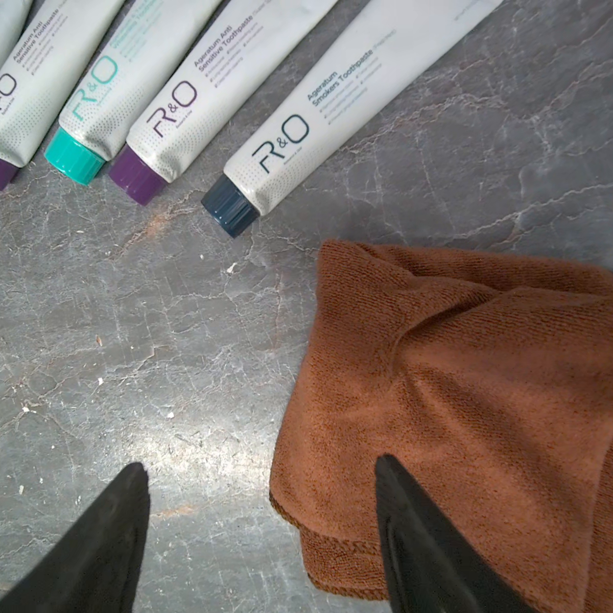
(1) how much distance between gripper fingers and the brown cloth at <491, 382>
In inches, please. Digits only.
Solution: 4.8
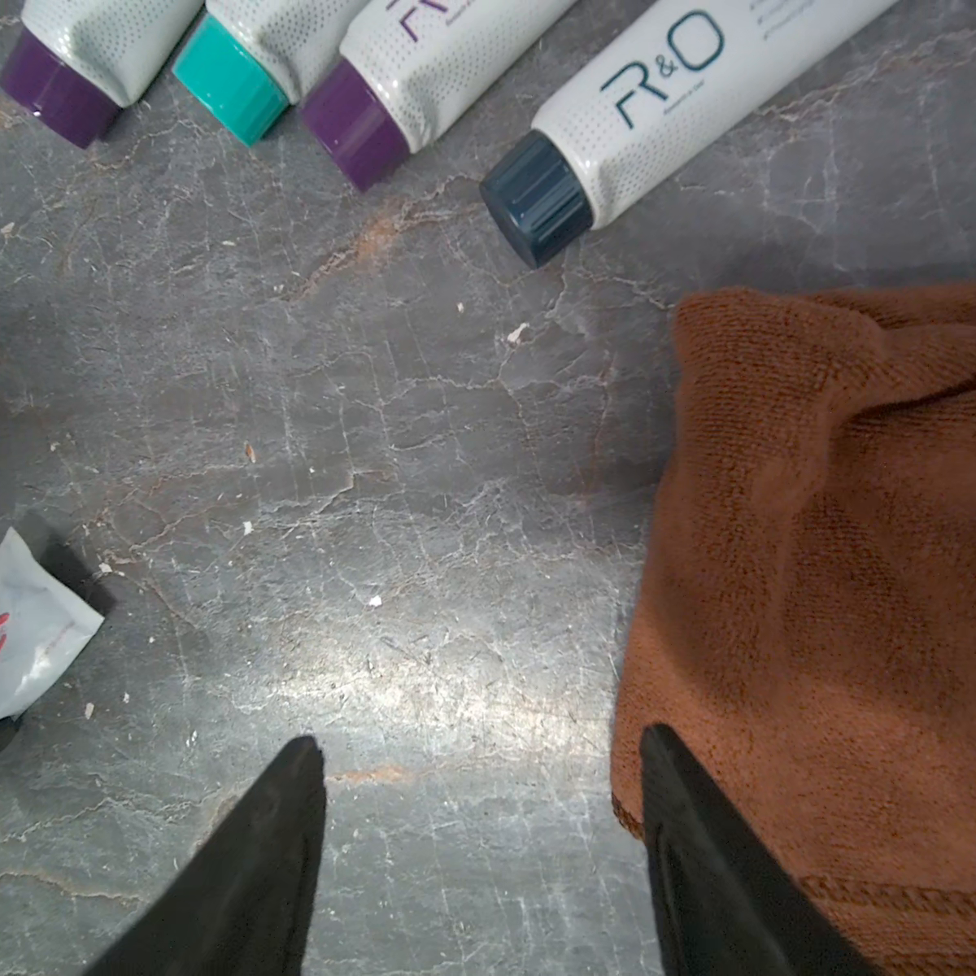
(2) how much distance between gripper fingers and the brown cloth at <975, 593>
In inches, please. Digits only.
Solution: 4.8
